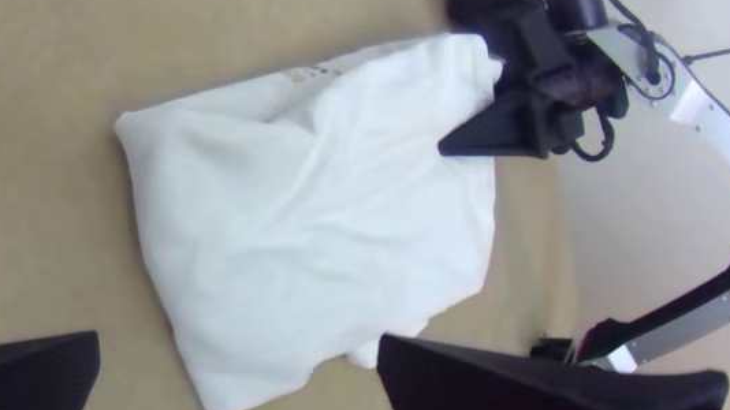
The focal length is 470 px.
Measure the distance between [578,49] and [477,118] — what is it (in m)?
0.144

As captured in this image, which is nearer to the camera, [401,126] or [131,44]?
[131,44]

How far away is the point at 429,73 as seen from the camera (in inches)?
12.30

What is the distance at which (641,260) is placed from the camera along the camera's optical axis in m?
1.828

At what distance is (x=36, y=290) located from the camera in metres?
0.172

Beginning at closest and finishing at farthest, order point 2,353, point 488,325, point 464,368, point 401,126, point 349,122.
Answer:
point 2,353
point 464,368
point 349,122
point 401,126
point 488,325

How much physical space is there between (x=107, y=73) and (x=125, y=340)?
14.1 cm

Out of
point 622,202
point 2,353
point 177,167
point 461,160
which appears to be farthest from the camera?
point 622,202

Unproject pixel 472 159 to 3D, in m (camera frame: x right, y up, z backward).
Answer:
(0.083, 0.034, -0.352)

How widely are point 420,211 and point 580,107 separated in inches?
7.90

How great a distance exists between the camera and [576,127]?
40.2cm

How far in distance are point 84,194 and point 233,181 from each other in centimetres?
7.4

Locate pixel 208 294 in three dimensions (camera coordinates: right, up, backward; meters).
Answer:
(-0.074, -0.043, -0.213)

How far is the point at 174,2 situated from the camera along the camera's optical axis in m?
0.249

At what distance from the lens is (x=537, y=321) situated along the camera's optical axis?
0.624m

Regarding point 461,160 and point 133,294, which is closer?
point 133,294

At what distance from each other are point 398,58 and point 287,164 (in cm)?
11.8

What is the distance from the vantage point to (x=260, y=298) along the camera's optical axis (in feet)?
0.758

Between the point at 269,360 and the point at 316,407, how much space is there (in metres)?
0.081

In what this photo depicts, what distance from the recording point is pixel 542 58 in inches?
14.17

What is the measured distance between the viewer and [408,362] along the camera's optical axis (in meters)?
0.100

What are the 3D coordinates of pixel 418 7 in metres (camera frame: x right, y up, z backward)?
(0.067, 0.207, -0.472)

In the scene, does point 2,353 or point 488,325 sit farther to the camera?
point 488,325
